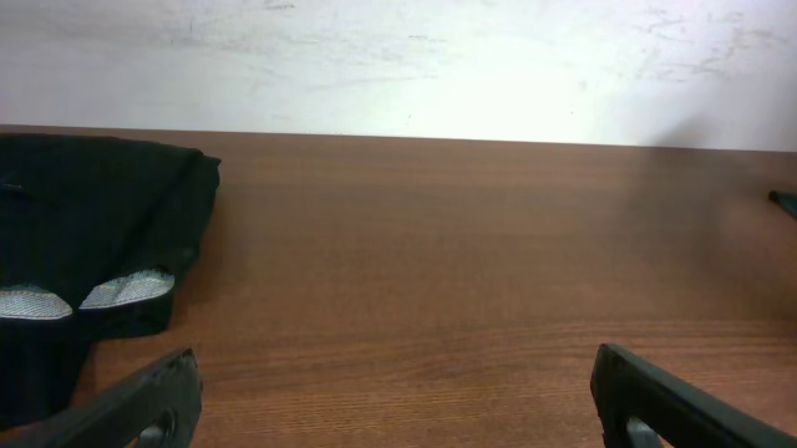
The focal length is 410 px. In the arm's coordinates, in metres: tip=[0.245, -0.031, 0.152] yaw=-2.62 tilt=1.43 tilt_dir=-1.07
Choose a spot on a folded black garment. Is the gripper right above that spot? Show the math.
Folded black garment: at (86, 224)
Spot straight below the gripper: below the picture
Offset right in the picture ≈ -0.216 m
Offset up in the picture ≈ 0.181 m
Picture right, in the arm's axes = (cos(yaw), sin(yaw)) = (cos(-2.62), sin(-2.62)) = (-0.867, -0.498)
Picture up, in the arm's axes = (-sin(yaw), cos(yaw)) = (0.498, -0.867)
Move = offset right × picture right + offset up × picture up = -0.216 × (-0.867, -0.498) + 0.181 × (0.498, -0.867) = (0.277, -0.049) m
Target = tip + move = (0.245, -0.031) + (0.277, -0.049) = (0.522, -0.080) m
Distance to move = √(0.277² + (-0.049)²) = 0.281 m
Lined up (within 0.02 m)? 0.281 ≥ 0.02, so no
